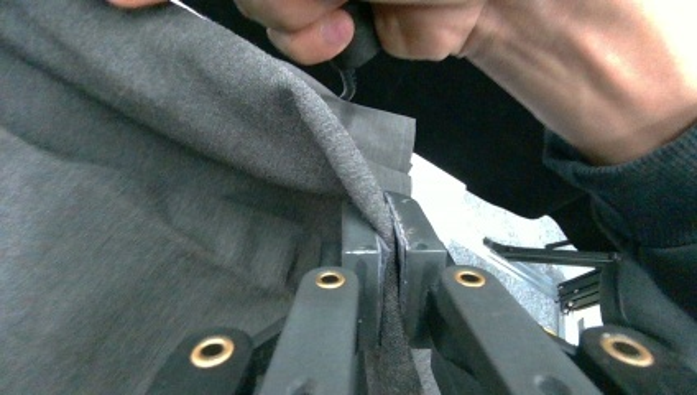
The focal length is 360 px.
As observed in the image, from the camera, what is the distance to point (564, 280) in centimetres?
131.7

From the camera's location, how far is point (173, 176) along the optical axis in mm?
177

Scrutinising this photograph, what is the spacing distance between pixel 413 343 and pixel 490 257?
1276mm

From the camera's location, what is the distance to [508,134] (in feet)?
3.02

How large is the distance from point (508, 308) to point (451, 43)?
9.2cm

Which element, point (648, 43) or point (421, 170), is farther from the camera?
point (421, 170)

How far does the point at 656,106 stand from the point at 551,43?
43 millimetres

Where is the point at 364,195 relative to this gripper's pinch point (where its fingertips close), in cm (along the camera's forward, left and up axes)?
(-2.0, 0.6, 0.8)

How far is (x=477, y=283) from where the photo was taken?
0.07 metres

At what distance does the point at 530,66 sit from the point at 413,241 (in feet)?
0.27

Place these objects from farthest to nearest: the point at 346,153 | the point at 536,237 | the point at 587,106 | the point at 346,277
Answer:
1. the point at 536,237
2. the point at 587,106
3. the point at 346,153
4. the point at 346,277

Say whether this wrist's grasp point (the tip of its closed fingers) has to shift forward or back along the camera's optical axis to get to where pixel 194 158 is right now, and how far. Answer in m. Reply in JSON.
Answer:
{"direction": "forward", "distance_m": 0.063}

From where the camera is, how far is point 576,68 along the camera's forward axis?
11.8 centimetres

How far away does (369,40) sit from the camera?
129 mm

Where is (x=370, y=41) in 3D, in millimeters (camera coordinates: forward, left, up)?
(130, -8, 57)

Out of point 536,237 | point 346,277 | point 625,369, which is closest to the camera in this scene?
point 625,369

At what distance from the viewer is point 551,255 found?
1.17m

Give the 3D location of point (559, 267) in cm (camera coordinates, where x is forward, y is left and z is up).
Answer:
(134.0, -79.7, -26.3)

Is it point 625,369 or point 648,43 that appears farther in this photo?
point 648,43

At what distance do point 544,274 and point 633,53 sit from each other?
137.7cm

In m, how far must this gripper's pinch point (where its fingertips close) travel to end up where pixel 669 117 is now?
0.10

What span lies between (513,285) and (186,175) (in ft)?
4.15

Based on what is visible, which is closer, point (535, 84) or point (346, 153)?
point (346, 153)

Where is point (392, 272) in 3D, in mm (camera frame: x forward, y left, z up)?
(89, -11, -19)

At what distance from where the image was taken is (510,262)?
1264 millimetres

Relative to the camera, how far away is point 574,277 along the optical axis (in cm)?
134.5

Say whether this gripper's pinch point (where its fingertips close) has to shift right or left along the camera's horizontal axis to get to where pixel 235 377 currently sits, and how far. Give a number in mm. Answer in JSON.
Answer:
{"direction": "left", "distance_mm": 26}
